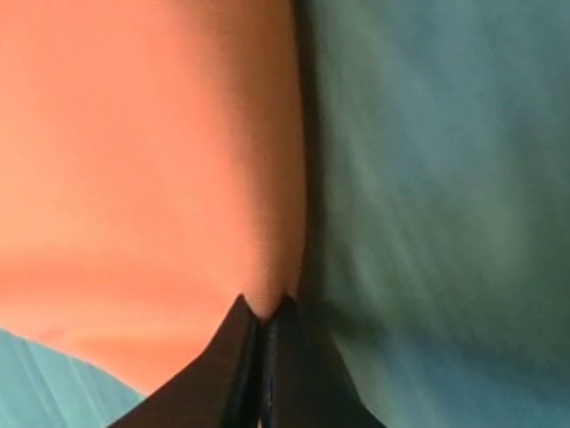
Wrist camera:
How much is the distance from the point at <429, 96> to the point at <331, 114> in cm? Roughly is fine. Answer: 2cm
Measure the straight-line distance from the point at <238, 32> to the point at <15, 28>. Measure in cm. Roughly is fine. Answer: 8cm
How far apart, point to point, are the point at <322, 17> and the point at <429, 338> in cm? Roughly is fine. Answer: 6cm
I want to know how far the point at <331, 114> is from the camera. Measure in cm. Roughly is fine. Answer: 13cm
How far does the point at <230, 76> lie from the point of view of this shot in cm? Roughly is fine. Answer: 13cm
Estimate the camera's range to the point at <238, 32>. Measure in cm. Roughly is fine. Answer: 13cm
Is the point at <322, 17> set back farther from the camera than the point at <15, 28>? Answer: No
At what distance from the camera does the point at <429, 338> appear in cm? Roughly is fine. Answer: 14cm
